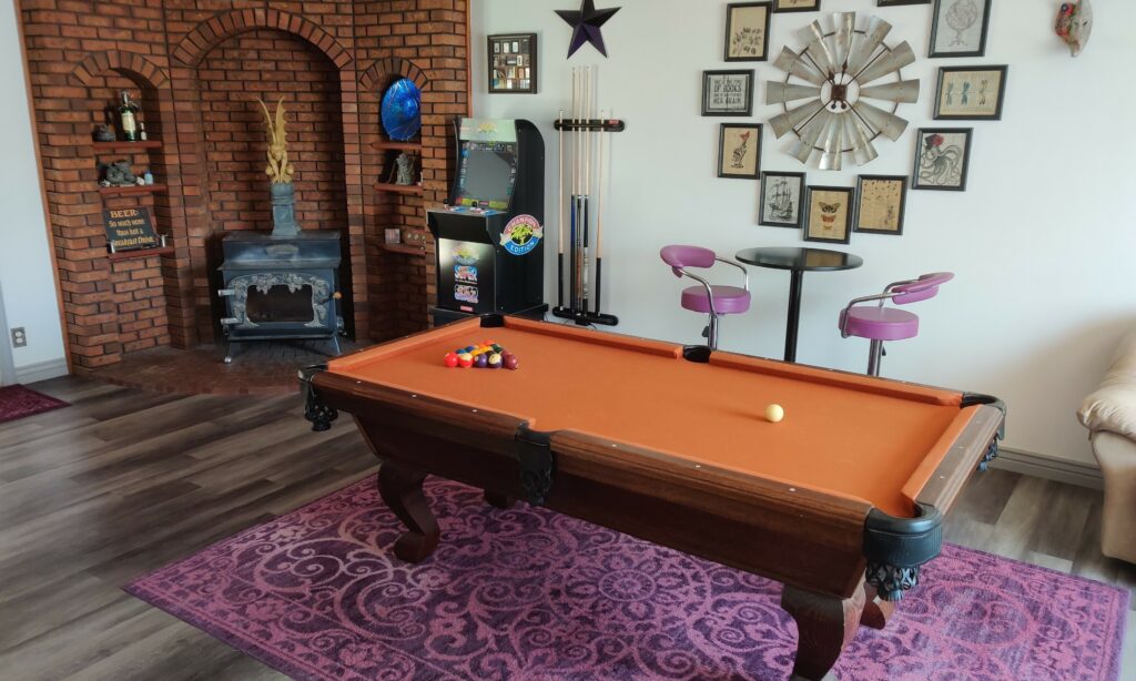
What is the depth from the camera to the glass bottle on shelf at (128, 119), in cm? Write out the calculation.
Edges: (125, 90), (131, 141)
True span across the view ≈ 34.0 cm
Apparent span = sqrt((131 - 125)^2 + (141 - 90)^2) = 51 px
Focal length ≈ 830 px
Distance = focal length * true span / apparent span = 830 * 34.0 / 51 = 553.3 cm
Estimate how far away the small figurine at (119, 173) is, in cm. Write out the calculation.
Edges: (98, 176), (137, 176)
True span across the view ≈ 25.4 cm
Apparent span = 137 - 98 = 39 px
Distance = focal length * true span / apparent span = 830 * 25.4 / 39 = 540.6 cm
